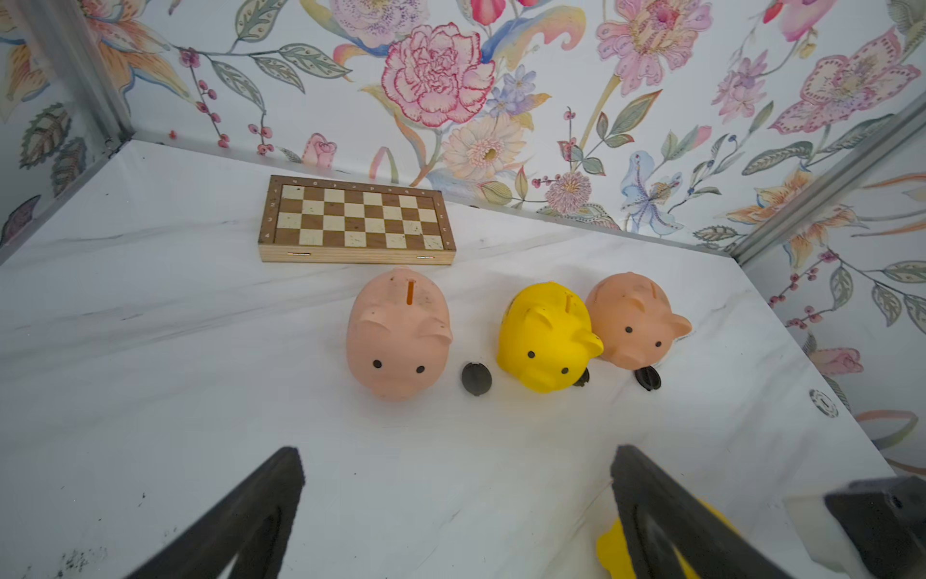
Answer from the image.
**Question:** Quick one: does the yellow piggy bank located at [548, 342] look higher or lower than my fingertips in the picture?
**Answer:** The yellow piggy bank located at [548, 342] is higher in the picture.

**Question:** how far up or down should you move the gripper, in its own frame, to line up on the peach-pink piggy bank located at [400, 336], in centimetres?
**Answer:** In the end effector's frame, the vertical correction needed to align with the peach-pink piggy bank located at [400, 336] is 7.0 centimetres down.

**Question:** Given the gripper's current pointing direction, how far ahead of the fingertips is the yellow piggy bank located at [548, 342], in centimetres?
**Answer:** I'd say 19.7 centimetres.

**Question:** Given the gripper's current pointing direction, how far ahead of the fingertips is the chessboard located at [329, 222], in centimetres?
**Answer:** I'd say 33.6 centimetres.

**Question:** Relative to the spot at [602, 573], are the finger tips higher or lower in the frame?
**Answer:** In the frame, the finger tips appear higher than the spot at [602, 573].

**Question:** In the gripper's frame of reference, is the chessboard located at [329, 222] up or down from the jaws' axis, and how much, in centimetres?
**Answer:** The up/down move of the end effector in its own frame that lines it up with the chessboard located at [329, 222] is 3.4 centimetres down.

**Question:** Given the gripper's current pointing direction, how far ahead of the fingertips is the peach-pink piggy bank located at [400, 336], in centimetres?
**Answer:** I'd say 15.7 centimetres.

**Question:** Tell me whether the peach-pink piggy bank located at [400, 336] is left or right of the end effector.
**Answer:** Should be left.

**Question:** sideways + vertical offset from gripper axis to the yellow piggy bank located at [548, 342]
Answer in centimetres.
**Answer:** The sideways and vertical offset from the gripper's axis to the yellow piggy bank located at [548, 342] is 8.7 centimetres right and 10.5 centimetres down.

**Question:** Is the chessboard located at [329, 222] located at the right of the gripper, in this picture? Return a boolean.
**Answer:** false

